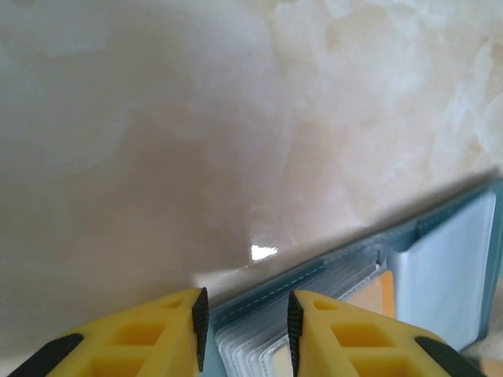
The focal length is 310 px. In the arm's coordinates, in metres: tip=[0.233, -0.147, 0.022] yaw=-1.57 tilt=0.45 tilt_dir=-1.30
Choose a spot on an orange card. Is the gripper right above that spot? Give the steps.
Orange card: at (379, 294)
Spot straight below the gripper: (234, 283)
Offset right in the picture ≈ 0.057 m
Offset up in the picture ≈ -0.015 m
Picture right, in the arm's axes = (cos(yaw), sin(yaw)) = (cos(-1.57), sin(-1.57)) = (0.001, -1.000)
Picture up, in the arm's axes = (-sin(yaw), cos(yaw)) = (1.000, 0.001)
Move = offset right × picture right + offset up × picture up = 0.057 × (0.001, -1.000) + (-0.015) × (1.000, 0.001) = (-0.015, -0.057) m
New position = tip + move = (0.233, -0.147) + (-0.015, -0.057) = (0.218, -0.204) m
Distance to move = √((-0.015)² + (-0.057)²) = 0.059 m
Lined up (within 0.02 m)? 0.059 ≥ 0.02, so no
